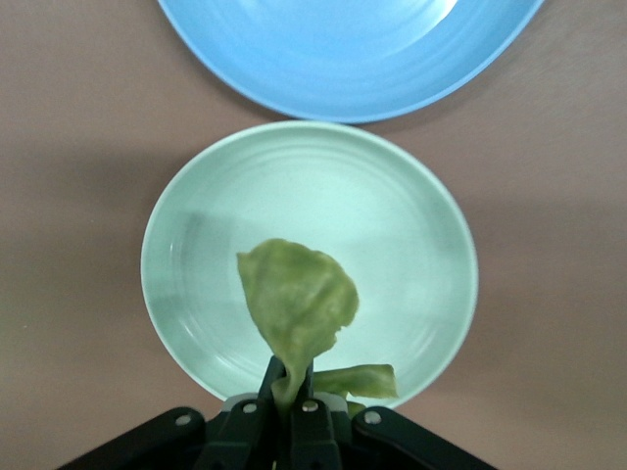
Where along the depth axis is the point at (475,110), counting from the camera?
Seen from the camera, the point at (475,110) lies at a depth of 0.212 metres.
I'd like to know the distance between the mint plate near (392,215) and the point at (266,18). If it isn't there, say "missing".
The distance separating the mint plate near (392,215) and the point at (266,18) is roughly 0.126 metres.
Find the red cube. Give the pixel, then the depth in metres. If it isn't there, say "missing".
missing
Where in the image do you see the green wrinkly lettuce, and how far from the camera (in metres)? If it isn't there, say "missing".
(299,304), 0.137 metres
